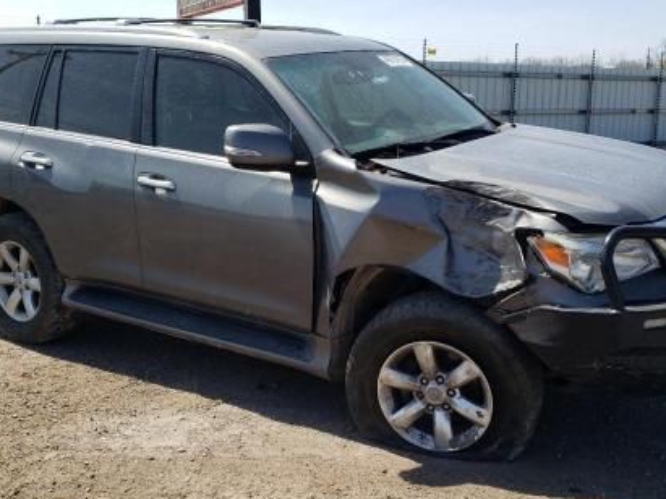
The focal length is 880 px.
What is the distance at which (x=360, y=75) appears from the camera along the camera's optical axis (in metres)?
4.81

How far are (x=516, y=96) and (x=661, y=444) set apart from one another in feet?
64.4

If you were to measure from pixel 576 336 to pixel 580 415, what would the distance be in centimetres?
118

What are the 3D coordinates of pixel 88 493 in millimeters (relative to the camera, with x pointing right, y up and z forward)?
(-1035, -1032, 3713)

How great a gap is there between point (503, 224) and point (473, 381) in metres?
0.70

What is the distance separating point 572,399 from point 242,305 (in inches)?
72.2

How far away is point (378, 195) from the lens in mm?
3877

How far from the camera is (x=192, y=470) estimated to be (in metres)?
3.90

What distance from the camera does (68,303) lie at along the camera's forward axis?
205 inches

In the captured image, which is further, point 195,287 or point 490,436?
point 195,287

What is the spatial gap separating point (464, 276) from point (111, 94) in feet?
7.98

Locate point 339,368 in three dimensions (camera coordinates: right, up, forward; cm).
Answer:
(3, -57, 417)

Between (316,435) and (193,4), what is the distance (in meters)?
9.81

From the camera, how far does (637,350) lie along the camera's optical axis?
3.44 meters

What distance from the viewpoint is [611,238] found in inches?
131

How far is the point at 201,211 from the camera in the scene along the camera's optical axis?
175 inches

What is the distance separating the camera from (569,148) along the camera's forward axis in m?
4.54

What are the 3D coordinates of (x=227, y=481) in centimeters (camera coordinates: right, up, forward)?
(-46, -101, 379)

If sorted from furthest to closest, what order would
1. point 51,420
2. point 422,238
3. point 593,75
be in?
1. point 593,75
2. point 51,420
3. point 422,238

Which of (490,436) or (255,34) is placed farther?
(255,34)

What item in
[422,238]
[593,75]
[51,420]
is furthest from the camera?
[593,75]

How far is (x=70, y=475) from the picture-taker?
3880mm

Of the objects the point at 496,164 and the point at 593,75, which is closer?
the point at 496,164
